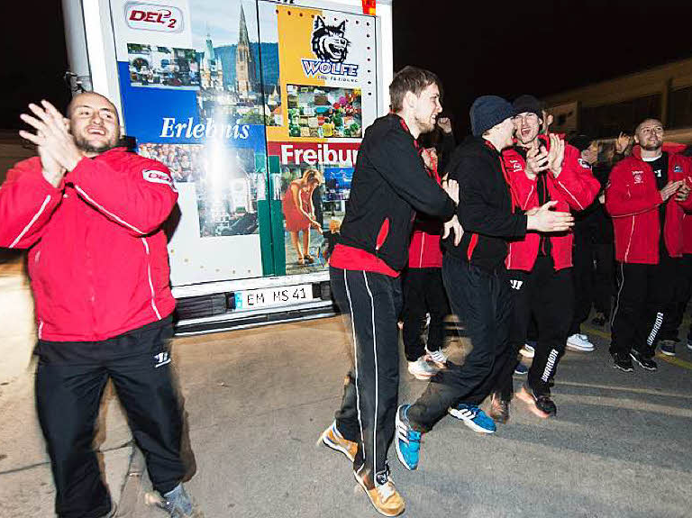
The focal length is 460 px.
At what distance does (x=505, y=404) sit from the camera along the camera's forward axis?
330cm

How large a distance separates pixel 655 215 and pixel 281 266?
10.5 ft

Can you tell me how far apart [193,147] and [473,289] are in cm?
230

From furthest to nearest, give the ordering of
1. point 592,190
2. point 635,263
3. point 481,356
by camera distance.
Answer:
1. point 635,263
2. point 592,190
3. point 481,356

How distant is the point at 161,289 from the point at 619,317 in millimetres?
3829

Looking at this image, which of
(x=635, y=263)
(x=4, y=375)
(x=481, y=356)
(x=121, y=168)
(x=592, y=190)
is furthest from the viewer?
(x=4, y=375)

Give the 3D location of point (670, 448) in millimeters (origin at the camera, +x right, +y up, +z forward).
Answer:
(2104, -1225, 2857)

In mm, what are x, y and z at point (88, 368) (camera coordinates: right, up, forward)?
(-1115, -479, 2120)

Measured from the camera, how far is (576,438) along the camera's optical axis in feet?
9.95

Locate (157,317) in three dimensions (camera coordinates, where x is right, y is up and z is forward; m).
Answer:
(-0.88, -0.27, 2.24)

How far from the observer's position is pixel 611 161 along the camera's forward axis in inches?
245

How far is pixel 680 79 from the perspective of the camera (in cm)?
1727

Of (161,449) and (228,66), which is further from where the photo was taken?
(228,66)

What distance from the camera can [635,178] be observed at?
377 centimetres

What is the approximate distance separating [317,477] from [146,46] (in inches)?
122

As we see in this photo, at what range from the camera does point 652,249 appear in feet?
12.4

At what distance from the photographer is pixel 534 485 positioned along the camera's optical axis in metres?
2.60

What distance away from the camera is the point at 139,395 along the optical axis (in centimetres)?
223

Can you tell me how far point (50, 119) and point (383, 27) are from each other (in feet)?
9.51

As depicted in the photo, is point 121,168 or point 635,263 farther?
point 635,263

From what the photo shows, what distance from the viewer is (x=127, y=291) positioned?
7.07 ft

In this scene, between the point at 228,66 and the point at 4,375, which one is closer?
the point at 228,66

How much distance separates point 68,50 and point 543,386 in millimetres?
4153
